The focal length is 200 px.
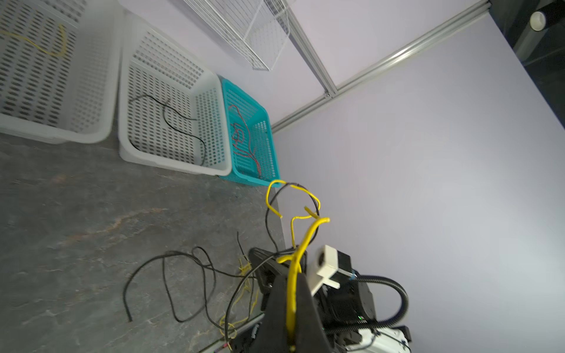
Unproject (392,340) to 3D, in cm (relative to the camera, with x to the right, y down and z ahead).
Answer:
(22.9, 33.4, 42.7)

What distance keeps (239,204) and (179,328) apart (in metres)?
0.354

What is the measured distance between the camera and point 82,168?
374 mm

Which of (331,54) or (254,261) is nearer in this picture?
(254,261)

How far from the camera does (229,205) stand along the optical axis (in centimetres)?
65.6

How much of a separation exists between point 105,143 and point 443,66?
3.431 feet

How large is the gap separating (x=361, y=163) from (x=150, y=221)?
28.92 inches

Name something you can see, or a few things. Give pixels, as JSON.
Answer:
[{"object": "yellow cable", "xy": [307, 237]}]

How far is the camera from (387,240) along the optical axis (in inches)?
28.96

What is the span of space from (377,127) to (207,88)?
65.6 centimetres

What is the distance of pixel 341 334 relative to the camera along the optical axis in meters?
0.348

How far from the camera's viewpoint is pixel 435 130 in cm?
70.7

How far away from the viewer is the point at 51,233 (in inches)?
12.53

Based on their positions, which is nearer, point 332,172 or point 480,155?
point 480,155

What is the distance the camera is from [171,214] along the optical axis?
0.488m

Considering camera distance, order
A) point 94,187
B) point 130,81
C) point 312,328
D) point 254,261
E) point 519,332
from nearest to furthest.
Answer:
point 312,328
point 254,261
point 94,187
point 130,81
point 519,332

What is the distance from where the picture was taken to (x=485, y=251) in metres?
0.599

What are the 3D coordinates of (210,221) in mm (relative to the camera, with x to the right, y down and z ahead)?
(-220, 128, 576)
